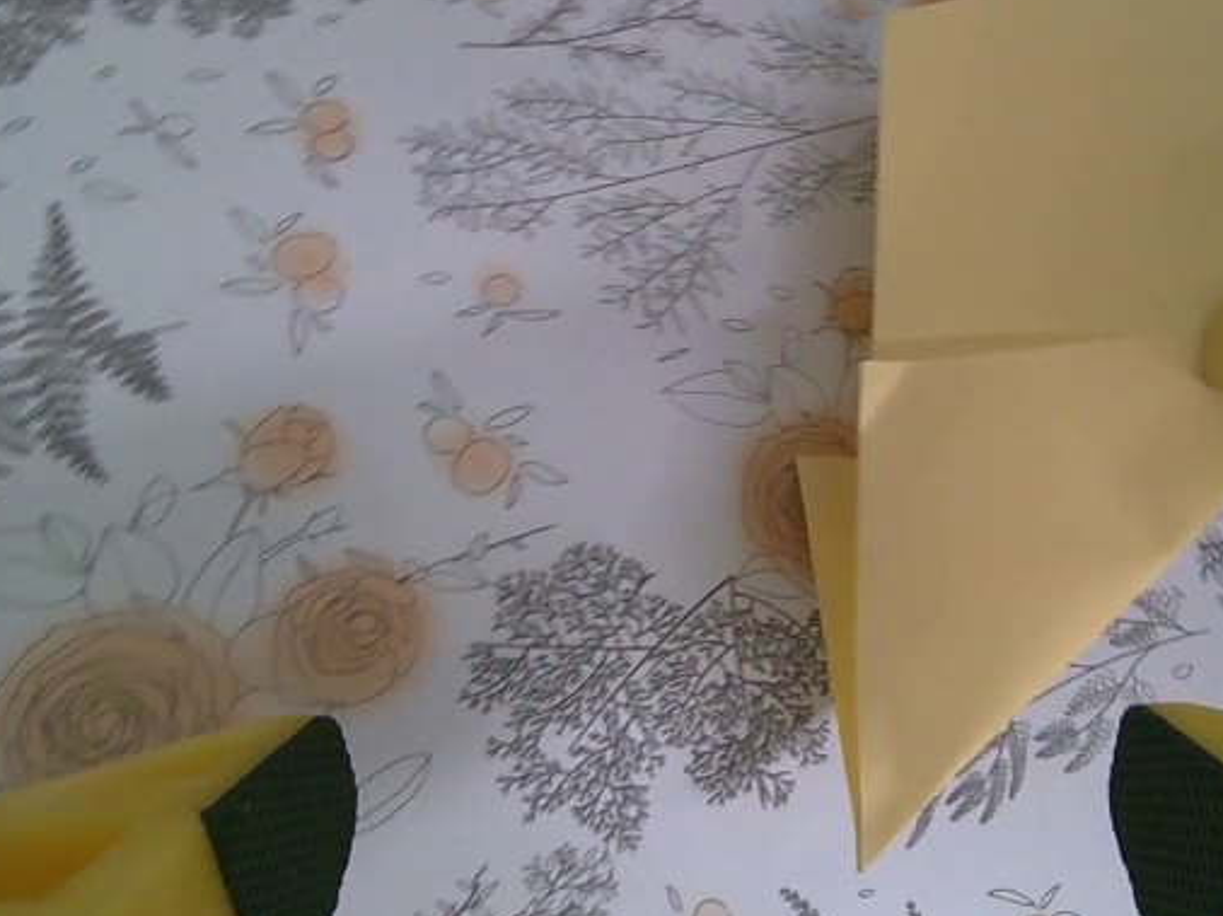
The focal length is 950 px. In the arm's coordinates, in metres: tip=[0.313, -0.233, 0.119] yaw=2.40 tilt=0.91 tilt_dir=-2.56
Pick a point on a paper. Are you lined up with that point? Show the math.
Paper: at (1067, 383)
Going straight down, the gripper lands at: (570, 788)
Gap right in the image ~ 0.077 m
Gap up in the image ~ 0.067 m
Image right, in the arm's axes = (cos(yaw), sin(yaw)) = (cos(2.40), sin(2.40)) = (-0.737, 0.675)
Image up, in the arm's axes = (-sin(yaw), cos(yaw)) = (-0.675, -0.737)
Move = gap right * image right + gap up * image up = 0.077 * (-0.737, 0.675) + 0.067 * (-0.675, -0.737) = (-0.102, 0.003) m
Target = tip + move = (0.313, -0.233) + (-0.102, 0.003) = (0.211, -0.230) m
Distance to move = sqrt((-0.102)**2 + 0.003**2) = 0.102 m
Lined up (within 0.02 m)? 0.102 >= 0.02, so no
